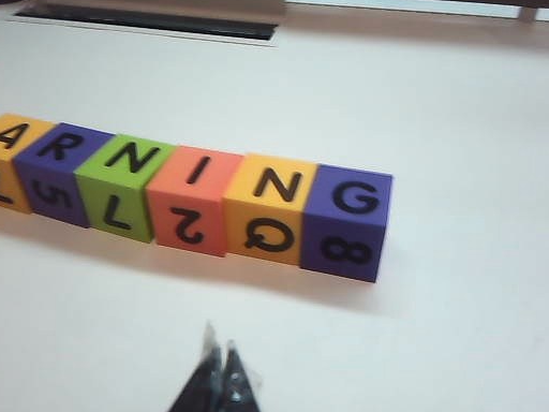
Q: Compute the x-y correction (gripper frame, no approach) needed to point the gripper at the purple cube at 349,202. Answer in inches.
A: The in-plane displacement from the gripper axis to the purple cube at 349,202 amounts to 2 inches to the right and 4 inches down.
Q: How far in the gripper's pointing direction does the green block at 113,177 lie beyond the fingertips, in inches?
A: 8 inches along the approach axis.
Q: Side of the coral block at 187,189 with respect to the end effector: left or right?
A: My answer: left.
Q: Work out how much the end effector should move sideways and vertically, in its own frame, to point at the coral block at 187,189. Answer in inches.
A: In gripper coordinates, pointing the fingers straight at the coral block at 187,189 calls for a shift of 2 inches to the left and 4 inches down.
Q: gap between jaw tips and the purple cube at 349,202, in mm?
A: I estimate 212 millimeters.
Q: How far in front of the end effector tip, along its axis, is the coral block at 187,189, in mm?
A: About 194 millimeters.
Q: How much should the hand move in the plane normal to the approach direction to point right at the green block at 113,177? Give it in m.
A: It's 0.10 meters to the left and 0.09 meters down in the gripper's frame.
